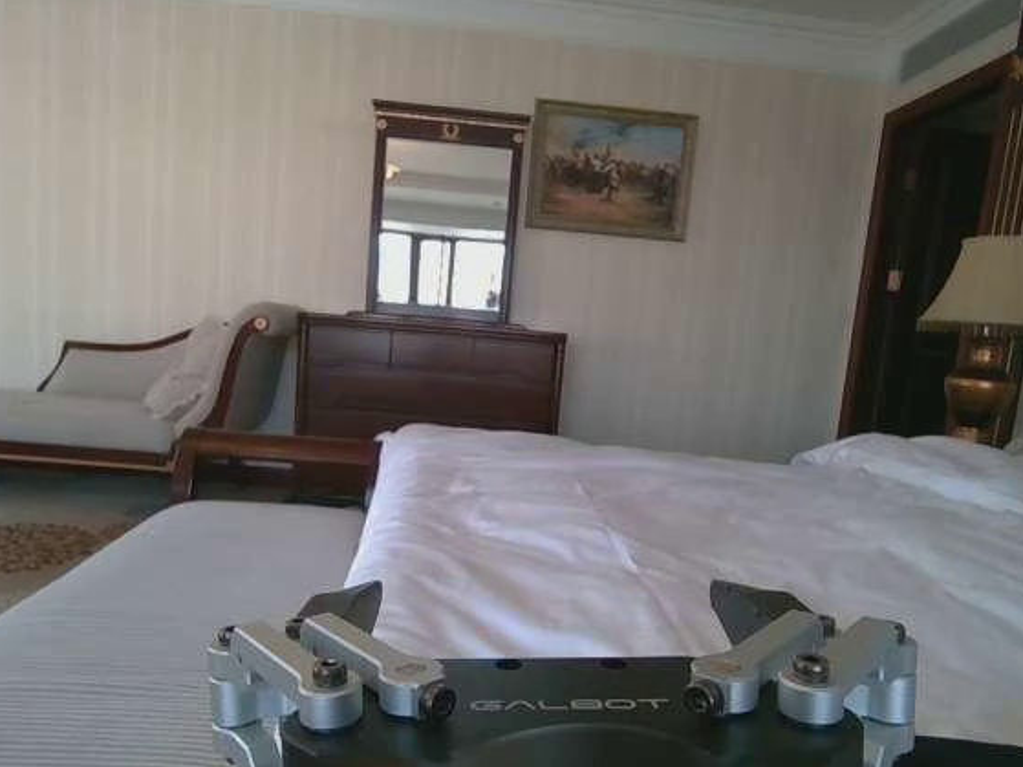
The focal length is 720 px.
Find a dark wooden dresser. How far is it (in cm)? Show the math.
Position in the image: (377, 374)
Edge pixels: (298, 374), (560, 384)
Span in pixels = sqrt((560 - 298)^2 + (384 - 374)^2) = 262 px
Physical span: about 112.8 cm
Distance from the camera = focal length * physical span / span in pixels = 720 * 112.8 / 262 = 310.0 cm
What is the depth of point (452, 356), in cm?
312.1
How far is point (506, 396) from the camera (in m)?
3.16
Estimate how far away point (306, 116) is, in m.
3.39
